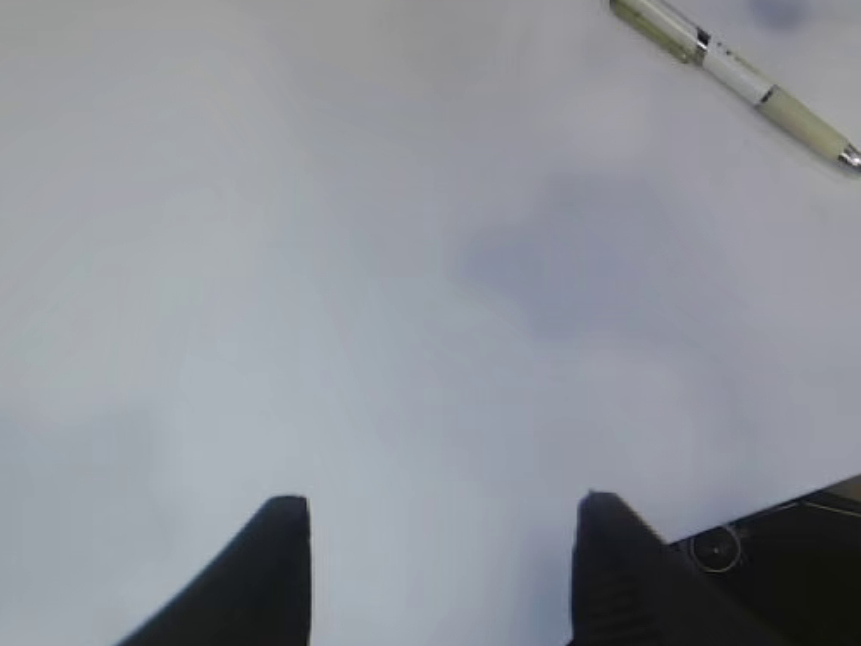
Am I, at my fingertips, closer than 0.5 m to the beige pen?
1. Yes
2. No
1. Yes
